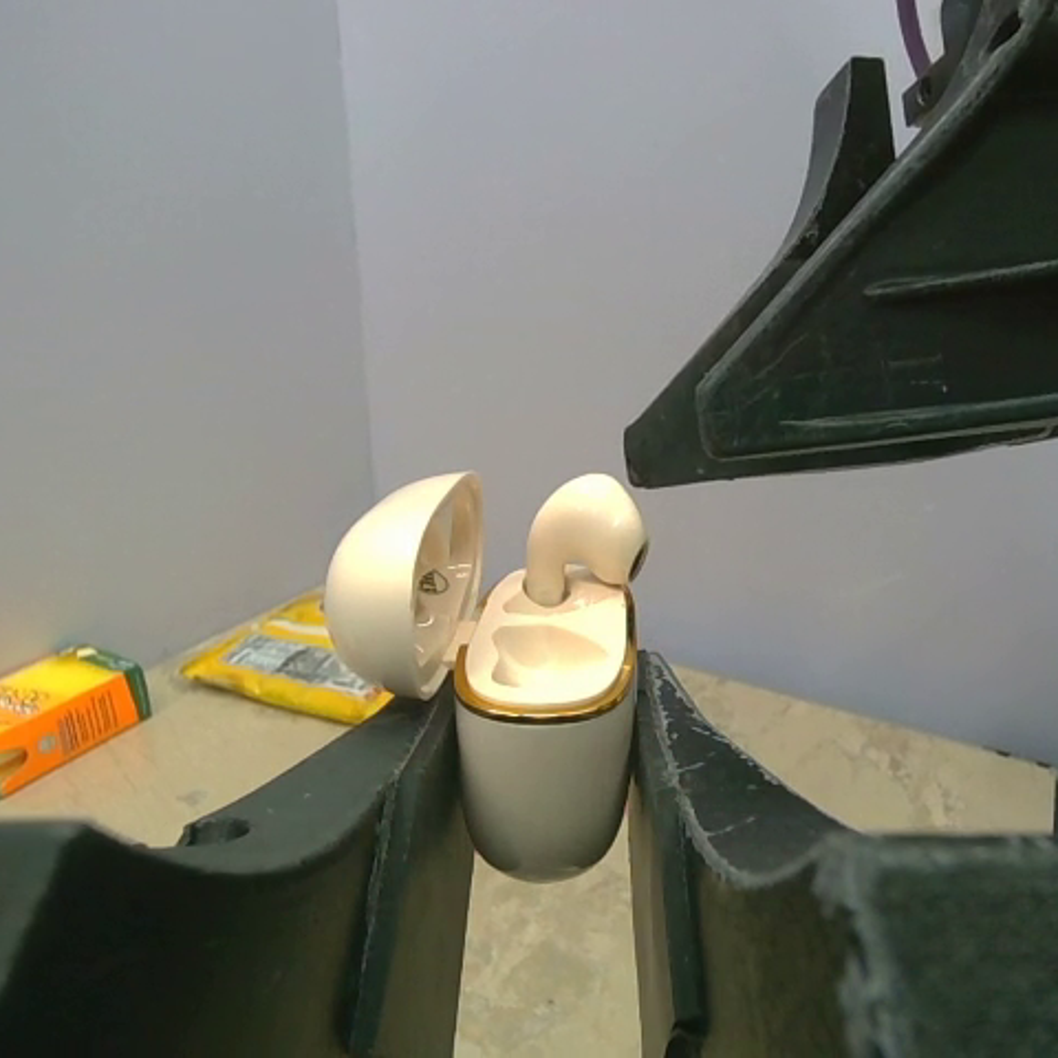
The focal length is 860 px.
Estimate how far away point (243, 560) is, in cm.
81.1
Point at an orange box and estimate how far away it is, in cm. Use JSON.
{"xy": [7, 732], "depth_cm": 56.8}
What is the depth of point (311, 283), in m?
0.823
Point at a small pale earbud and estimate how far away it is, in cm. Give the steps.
Position in the image: (591, 527)
Opposite edges: (527, 553), (641, 519)
Size in pixels = √((641 - 527)² + (553 - 519)²) = 119 px
Physical size ≈ 1.8 cm
Depth = focal length · physical size / size in pixels = 860 · 1.8 / 119 = 13.0 cm
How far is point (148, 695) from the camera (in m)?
0.660
